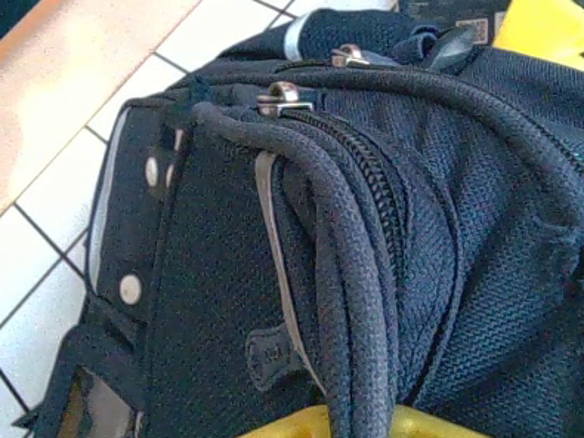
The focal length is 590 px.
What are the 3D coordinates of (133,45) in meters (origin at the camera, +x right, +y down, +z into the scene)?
(-0.154, -0.170, 0.586)

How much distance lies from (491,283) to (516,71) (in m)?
0.101

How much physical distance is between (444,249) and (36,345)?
468 millimetres

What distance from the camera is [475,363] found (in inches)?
3.63

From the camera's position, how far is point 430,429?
8.0cm

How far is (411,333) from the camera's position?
3.54 inches

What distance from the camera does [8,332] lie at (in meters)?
0.509

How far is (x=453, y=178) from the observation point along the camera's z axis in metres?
0.108

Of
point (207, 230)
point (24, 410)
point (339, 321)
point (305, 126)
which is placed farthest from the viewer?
point (24, 410)

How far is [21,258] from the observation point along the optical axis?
54.2 cm

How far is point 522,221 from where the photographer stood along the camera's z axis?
9.8cm

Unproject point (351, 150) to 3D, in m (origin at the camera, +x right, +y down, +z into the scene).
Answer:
(0.010, -0.011, 0.095)

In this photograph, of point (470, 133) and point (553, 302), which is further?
point (470, 133)

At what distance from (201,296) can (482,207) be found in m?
0.062

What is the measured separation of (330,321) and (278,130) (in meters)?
0.037

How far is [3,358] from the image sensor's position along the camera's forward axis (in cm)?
49.8

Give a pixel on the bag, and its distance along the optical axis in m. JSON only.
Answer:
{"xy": [357, 311], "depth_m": 0.076}

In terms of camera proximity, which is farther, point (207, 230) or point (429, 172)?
point (207, 230)
